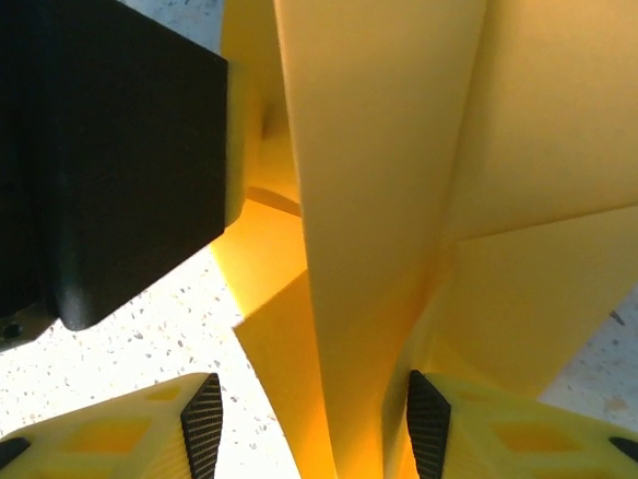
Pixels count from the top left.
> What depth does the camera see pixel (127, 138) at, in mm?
70 mm
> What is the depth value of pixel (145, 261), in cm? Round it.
8 cm
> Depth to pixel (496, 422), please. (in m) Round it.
0.07 m
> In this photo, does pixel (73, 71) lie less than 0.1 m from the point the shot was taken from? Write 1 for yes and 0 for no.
1
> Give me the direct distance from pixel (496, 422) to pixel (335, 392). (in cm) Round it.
4 cm
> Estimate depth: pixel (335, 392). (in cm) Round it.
10 cm
